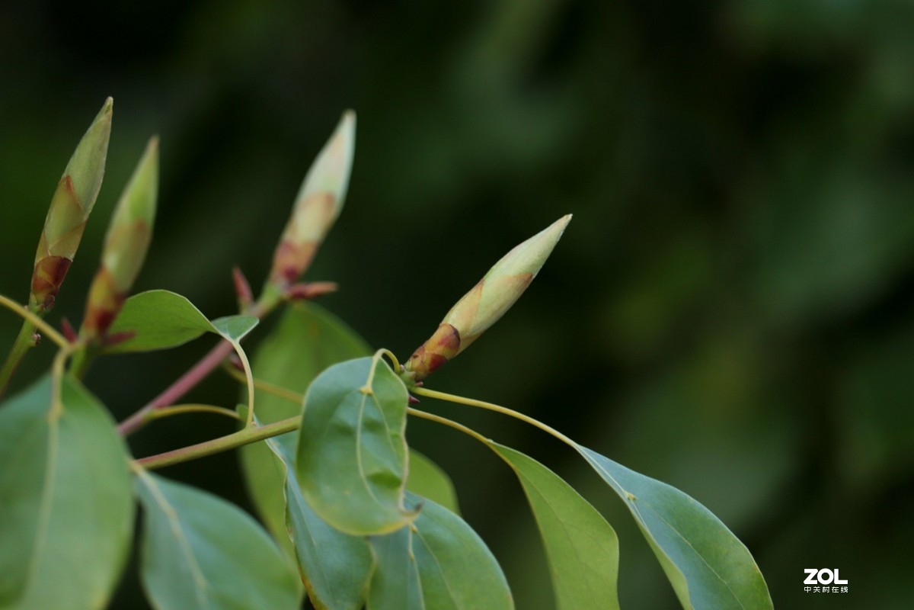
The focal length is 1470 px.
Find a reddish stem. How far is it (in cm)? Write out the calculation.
Location: (178, 386)
Edge pixels: (120, 432), (231, 345)
Size in pixels = √((231 − 120)² + (432 − 345)²) = 141 px
Actual size ≈ 2.2 cm
Distance from the camera = focal length × actual size / size in pixels = 1470 × 2.2 / 141 = 22.9 cm
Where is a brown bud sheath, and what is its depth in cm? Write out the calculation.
Location: (70, 211)
Edge pixels: (36, 312), (109, 97)
Size in pixels = √((109 − 36)² + (312 − 97)²) = 227 px
Actual size ≈ 2.9 cm
Distance from the camera = focal length × actual size / size in pixels = 1470 × 2.9 / 227 = 18.8 cm
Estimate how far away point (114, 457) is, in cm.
15.2
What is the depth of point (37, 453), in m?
0.15
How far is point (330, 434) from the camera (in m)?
0.17
